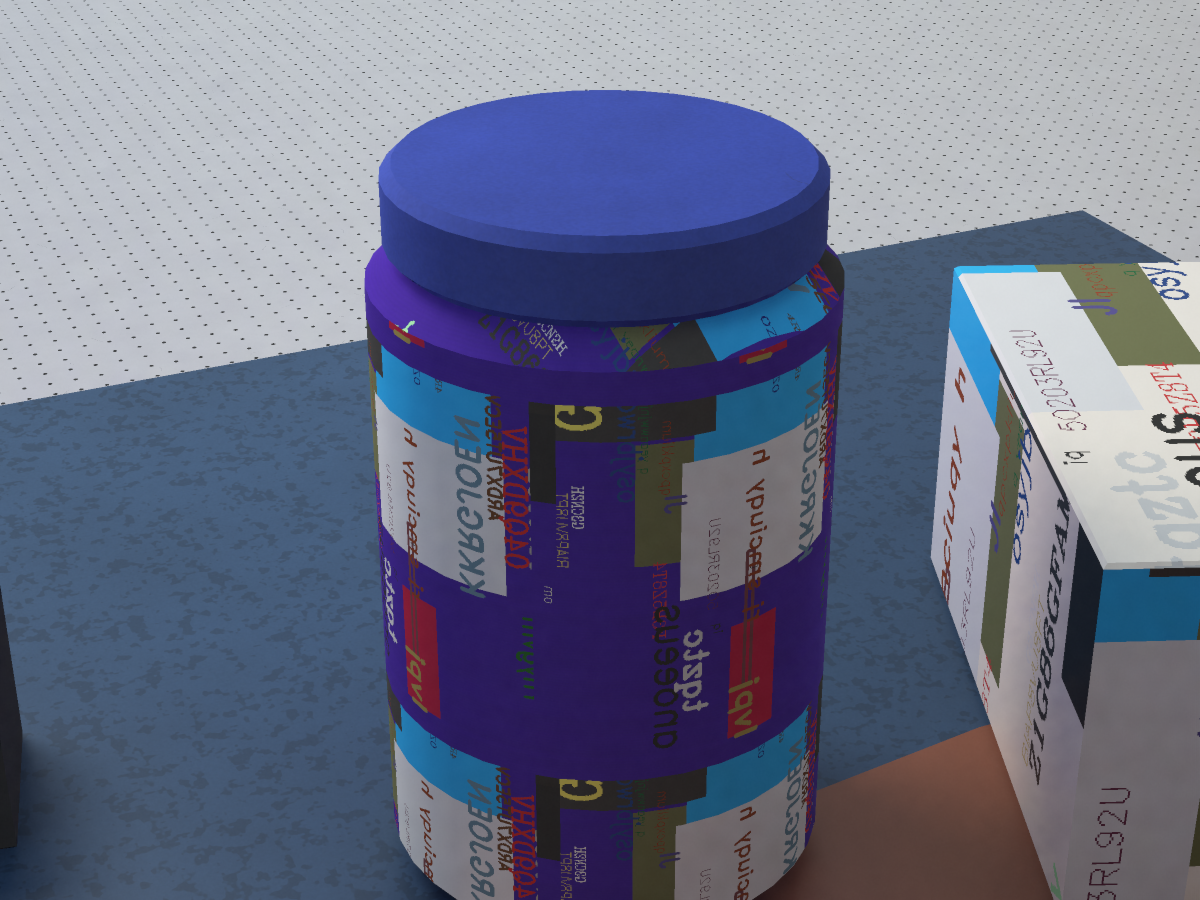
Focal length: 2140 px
3D dist the spot at pixel column 729, row 866 to the spot at pixel column 418, row 112: 3006 millimetres
lens-to-spot at pixel column 249, row 46 distance: 3616 millimetres
the spot at pixel column 1143, row 92 z distance from camera: 3387 millimetres
camera depth of the spot at pixel column 418, row 112: 3305 millimetres
the spot at pixel column 1143, row 92 → the jar at pixel column 604, row 492 length: 3225 millimetres
distance between the spot at pixel column 1056, row 613 and the spot at pixel column 745, row 207: 104 millimetres
distance the spot at pixel column 249, row 46 to the spot at pixel column 643, row 433: 3410 millimetres
the jar at pixel column 604, row 492 camera distance: 332 millimetres
